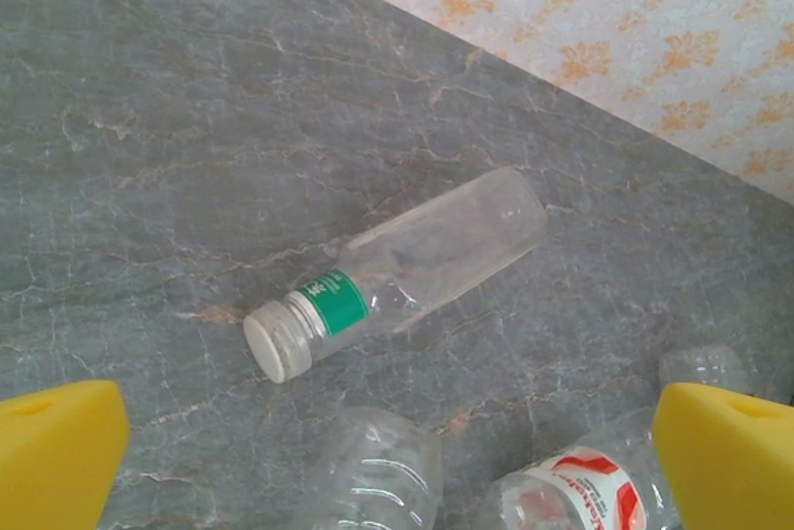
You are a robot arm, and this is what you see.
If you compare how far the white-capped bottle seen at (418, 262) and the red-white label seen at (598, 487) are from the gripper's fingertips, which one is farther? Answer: the red-white label
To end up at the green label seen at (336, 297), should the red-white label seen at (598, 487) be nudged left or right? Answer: left
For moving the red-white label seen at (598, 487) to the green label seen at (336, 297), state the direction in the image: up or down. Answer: up
